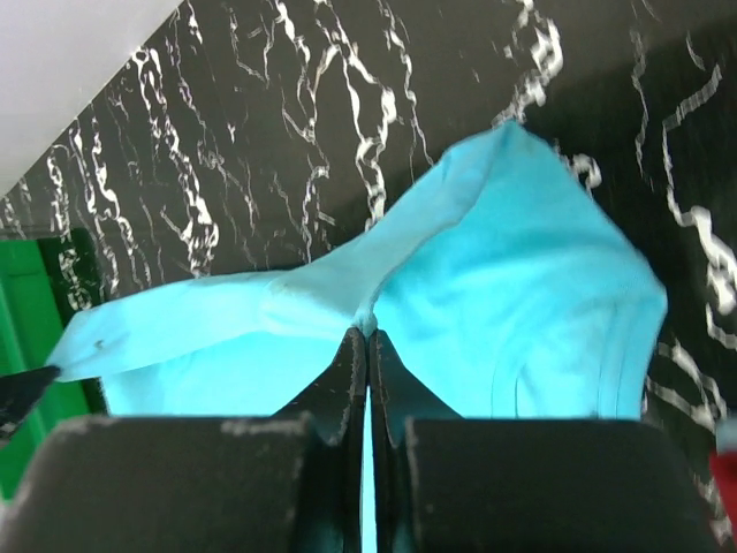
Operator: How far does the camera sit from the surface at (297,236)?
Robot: Approx. 37.6 cm
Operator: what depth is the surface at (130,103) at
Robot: Approx. 47.0 cm
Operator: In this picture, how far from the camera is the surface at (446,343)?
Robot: Approx. 31.4 cm
